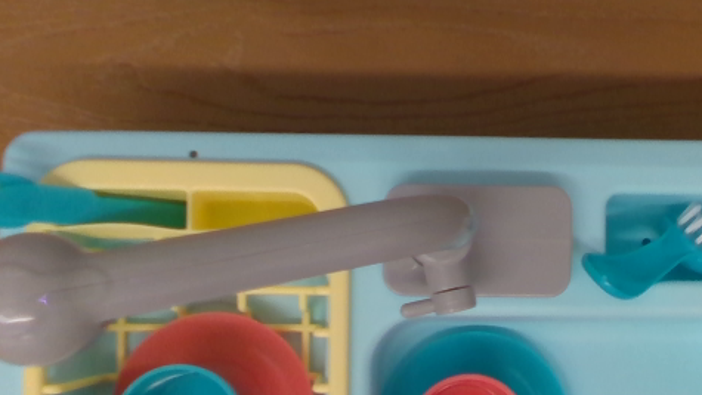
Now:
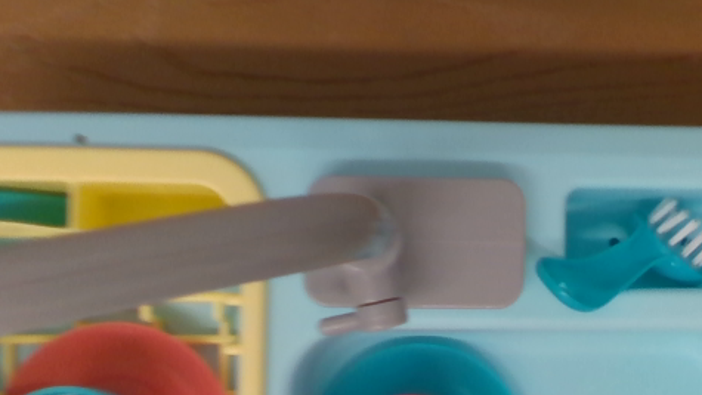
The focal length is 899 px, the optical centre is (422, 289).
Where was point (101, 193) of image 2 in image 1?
[207, 200]
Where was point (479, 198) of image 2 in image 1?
[534, 203]
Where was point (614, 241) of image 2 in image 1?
[646, 241]
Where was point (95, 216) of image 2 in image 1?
[202, 220]
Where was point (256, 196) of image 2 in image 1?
[341, 201]
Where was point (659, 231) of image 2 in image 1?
[687, 231]
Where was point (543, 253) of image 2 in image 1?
[587, 250]
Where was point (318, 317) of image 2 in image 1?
[399, 303]
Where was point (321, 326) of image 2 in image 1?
[402, 310]
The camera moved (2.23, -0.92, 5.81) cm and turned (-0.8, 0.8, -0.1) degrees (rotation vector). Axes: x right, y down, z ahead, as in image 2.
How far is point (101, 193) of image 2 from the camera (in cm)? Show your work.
Match in image 1: (207, 200)
Lens distortion: small
Corrected for the turn = (207, 200) rotated by (0.8, -0.8, 0.1) degrees = (194, 187)
Disparity in x = 194 - 101 = 93 px
Pixels from centre = 194 - 422 = -228 px
Depth = (focal length × move right - pixels from centre × move ahead) / disparity = (899 × 2.23 - (-228) × 5.81) / 93 = (2004.77 - (-1324.68)) / 93 = 3329.45 / 93 = 35.8 cm
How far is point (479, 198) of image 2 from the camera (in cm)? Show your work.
Match in image 1: (534, 203)
Lens distortion: small
Corrected for the turn = (534, 203) rotated by (0.8, -0.8, 0.1) degrees = (522, 191)
Disparity in x = 522 - 479 = 43 px
Pixels from centre = 522 - 422 = 100 px
Depth = (focal length × move right - pixels from centre × move ahead) / disparity = (899 × 2.23 - 100 × 5.81) / 43 = (2004.77 - 581) / 43 = 1423.77 / 43 = 33.1 cm
